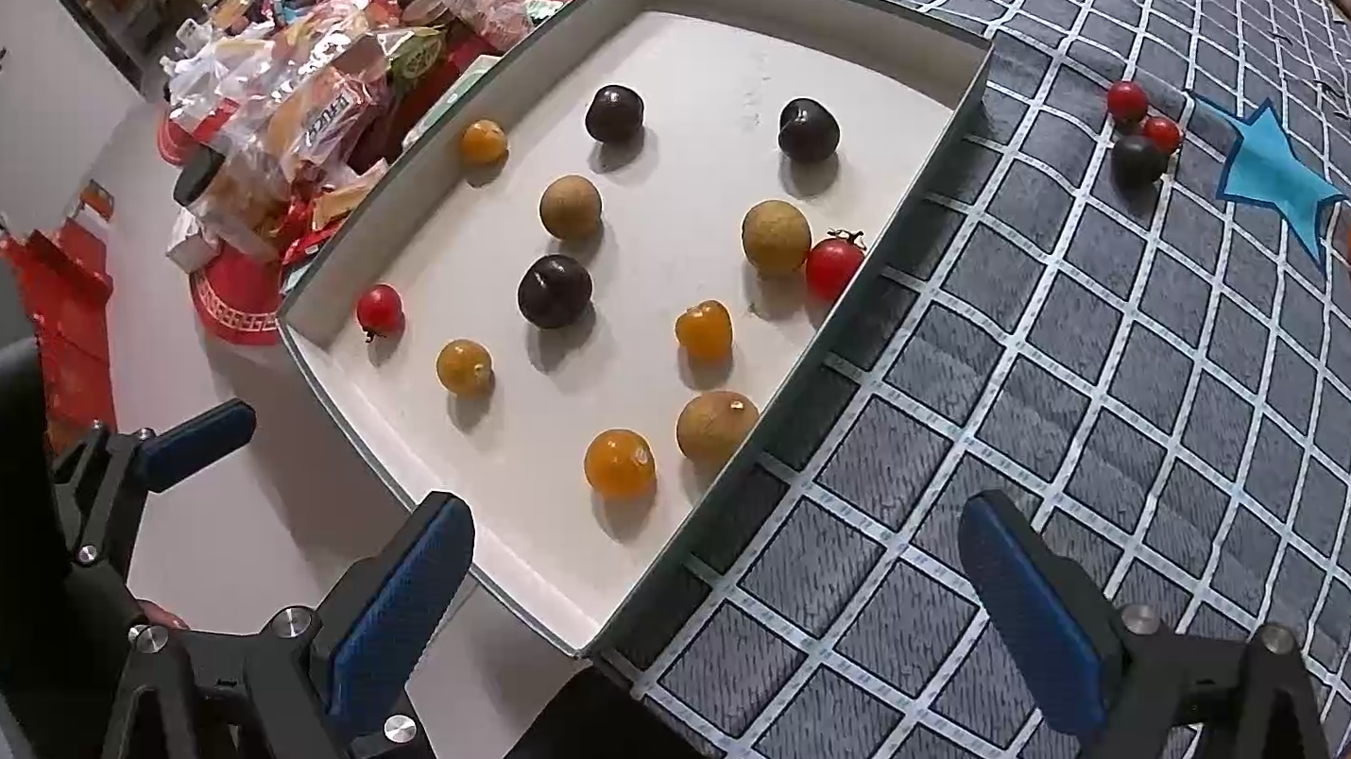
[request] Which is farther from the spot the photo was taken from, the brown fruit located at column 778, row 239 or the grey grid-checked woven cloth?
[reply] The brown fruit
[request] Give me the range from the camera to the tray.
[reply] Approx. 28 cm
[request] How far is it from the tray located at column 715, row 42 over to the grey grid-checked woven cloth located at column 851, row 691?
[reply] Approx. 30 cm
